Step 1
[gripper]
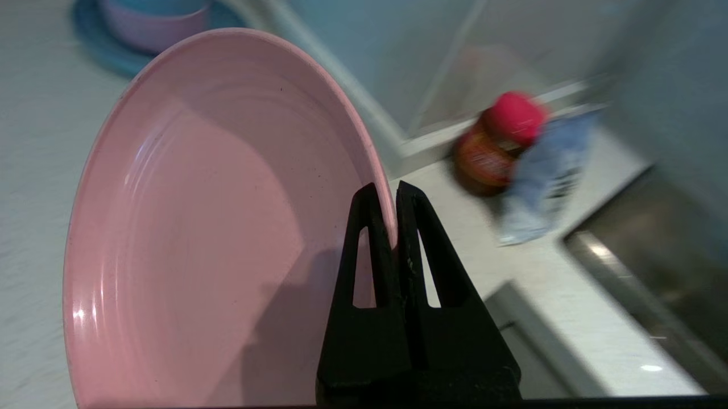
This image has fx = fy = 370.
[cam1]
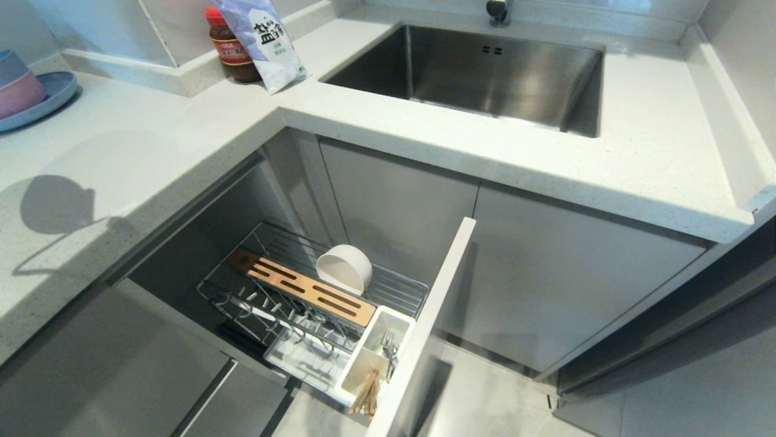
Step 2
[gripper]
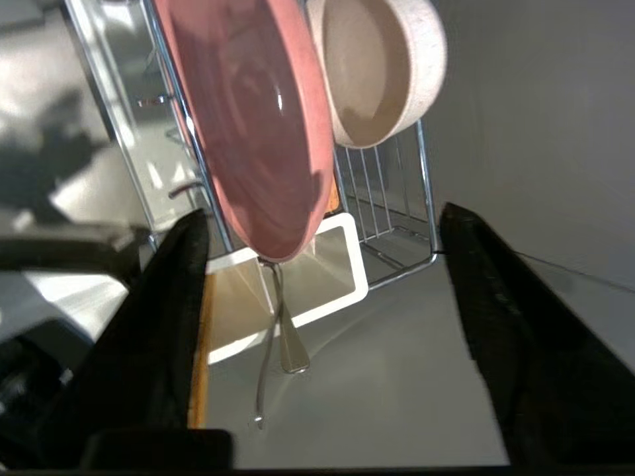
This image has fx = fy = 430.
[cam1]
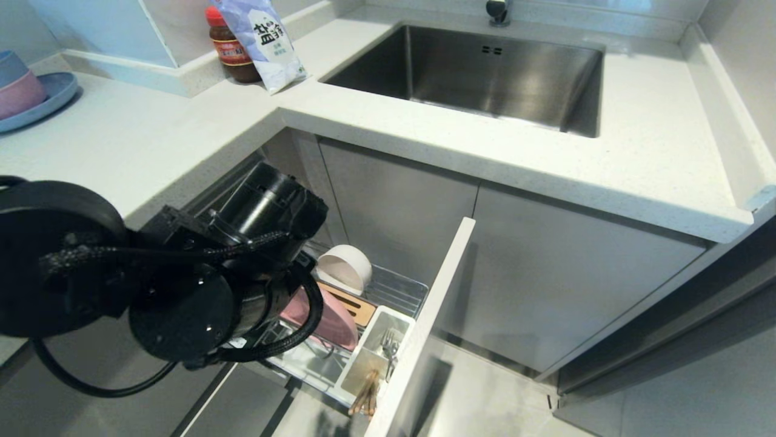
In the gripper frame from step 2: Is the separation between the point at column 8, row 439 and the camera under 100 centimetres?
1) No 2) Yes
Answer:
2)
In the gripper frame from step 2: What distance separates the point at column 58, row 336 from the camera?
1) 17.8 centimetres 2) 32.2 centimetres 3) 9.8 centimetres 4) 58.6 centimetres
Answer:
4)
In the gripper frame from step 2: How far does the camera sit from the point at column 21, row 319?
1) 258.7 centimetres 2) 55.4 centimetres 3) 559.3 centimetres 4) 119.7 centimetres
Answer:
2)
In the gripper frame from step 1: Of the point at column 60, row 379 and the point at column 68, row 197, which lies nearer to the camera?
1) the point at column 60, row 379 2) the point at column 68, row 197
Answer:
1)
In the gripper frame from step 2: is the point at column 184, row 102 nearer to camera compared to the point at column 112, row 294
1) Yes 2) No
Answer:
1)
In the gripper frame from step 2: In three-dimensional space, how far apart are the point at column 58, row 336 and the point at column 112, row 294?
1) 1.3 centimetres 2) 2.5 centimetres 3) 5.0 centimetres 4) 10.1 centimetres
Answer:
4)
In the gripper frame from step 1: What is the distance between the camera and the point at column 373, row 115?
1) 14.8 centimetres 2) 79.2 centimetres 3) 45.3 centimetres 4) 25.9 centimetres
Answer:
3)
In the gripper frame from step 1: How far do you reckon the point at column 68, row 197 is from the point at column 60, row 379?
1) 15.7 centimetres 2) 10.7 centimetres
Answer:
1)
